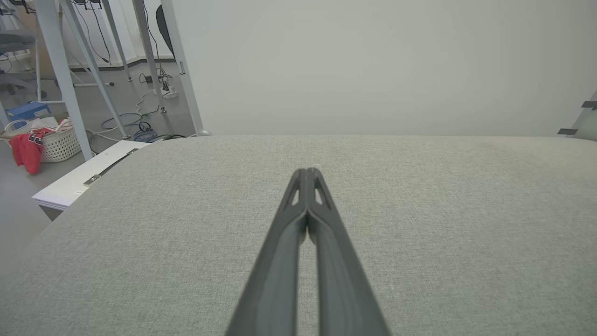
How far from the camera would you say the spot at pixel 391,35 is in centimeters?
55.0 cm

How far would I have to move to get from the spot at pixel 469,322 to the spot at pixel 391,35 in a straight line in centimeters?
58.1 cm

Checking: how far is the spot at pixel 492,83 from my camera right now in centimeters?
59.8 cm

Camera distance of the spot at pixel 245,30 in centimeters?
56.2 cm

